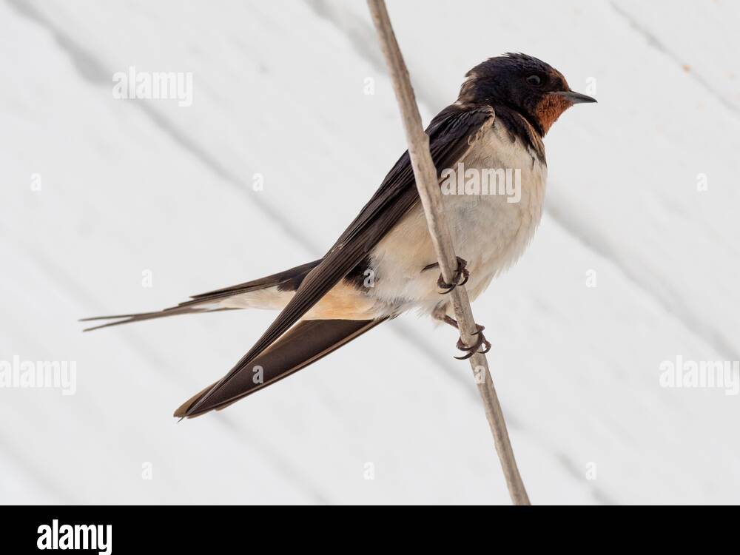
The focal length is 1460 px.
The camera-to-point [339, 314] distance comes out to 419 mm.
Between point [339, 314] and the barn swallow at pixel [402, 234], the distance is 30 mm.
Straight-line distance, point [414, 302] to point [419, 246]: 18 mm.
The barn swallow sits 415 mm from the camera.
